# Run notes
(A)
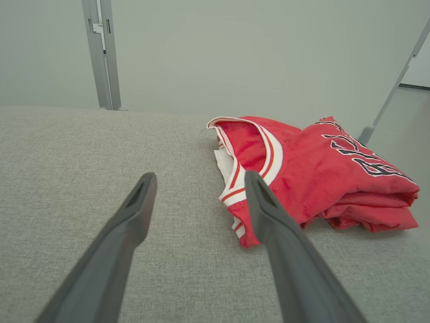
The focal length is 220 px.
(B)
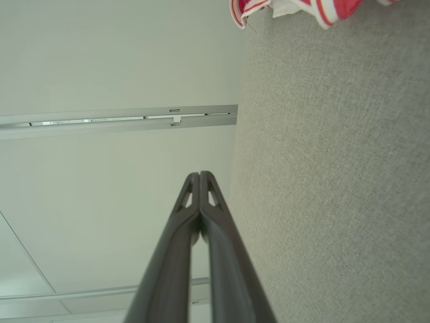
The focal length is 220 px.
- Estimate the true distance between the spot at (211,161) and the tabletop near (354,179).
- 69.5 cm.
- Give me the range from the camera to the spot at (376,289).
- 15.5 cm.
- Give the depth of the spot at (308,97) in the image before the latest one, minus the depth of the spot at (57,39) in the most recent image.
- 22.8 cm.
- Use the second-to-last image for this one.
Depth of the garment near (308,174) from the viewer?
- 22.8 cm.
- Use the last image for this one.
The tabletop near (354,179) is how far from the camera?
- 16.5 cm.
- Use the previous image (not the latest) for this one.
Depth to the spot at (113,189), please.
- 23.9 cm.
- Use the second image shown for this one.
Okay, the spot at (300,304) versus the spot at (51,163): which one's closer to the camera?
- The spot at (300,304).
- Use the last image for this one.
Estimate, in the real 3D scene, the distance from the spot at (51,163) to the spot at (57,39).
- 39.8 cm.
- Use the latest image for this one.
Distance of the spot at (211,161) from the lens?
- 85.0 cm.
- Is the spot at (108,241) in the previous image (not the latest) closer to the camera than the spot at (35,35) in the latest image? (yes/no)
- Yes.
